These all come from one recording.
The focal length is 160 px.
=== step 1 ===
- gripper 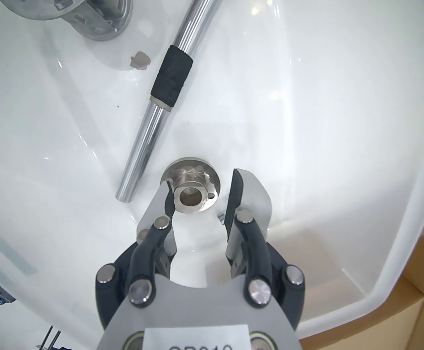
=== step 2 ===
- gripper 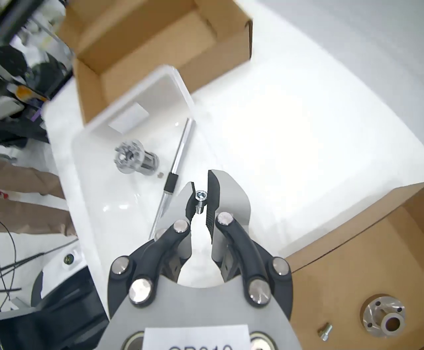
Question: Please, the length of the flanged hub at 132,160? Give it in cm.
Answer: 7.2 cm

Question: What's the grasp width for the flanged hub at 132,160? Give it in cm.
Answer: 5.1 cm

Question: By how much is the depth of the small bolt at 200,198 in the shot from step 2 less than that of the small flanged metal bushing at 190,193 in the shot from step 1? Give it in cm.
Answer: 2.0 cm

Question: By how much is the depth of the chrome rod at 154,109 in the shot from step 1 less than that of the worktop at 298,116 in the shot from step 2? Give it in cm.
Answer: 12.6 cm

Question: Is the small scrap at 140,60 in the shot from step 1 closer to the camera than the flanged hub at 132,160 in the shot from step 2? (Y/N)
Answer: Y

